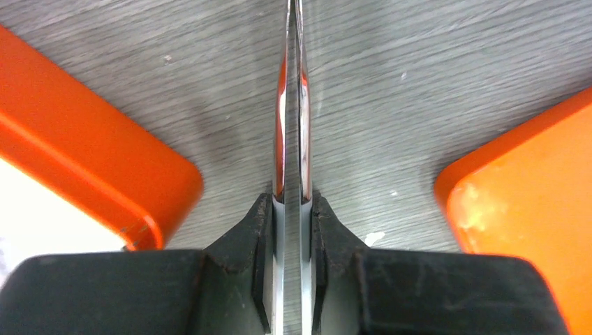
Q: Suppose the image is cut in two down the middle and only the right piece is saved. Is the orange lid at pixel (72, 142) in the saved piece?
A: no
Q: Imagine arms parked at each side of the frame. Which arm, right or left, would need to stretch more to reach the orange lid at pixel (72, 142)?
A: right
